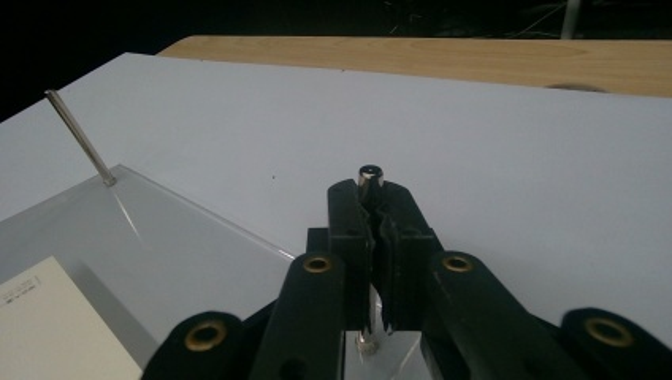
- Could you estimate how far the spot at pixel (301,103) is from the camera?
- About 10.0 in
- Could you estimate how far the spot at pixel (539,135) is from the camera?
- About 6.7 in
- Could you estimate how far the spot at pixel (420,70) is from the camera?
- About 11.1 in
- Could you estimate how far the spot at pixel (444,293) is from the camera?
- About 2.5 in
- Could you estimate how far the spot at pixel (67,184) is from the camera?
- About 10.3 in
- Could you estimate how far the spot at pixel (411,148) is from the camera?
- About 7.4 in
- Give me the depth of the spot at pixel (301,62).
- About 13.9 in
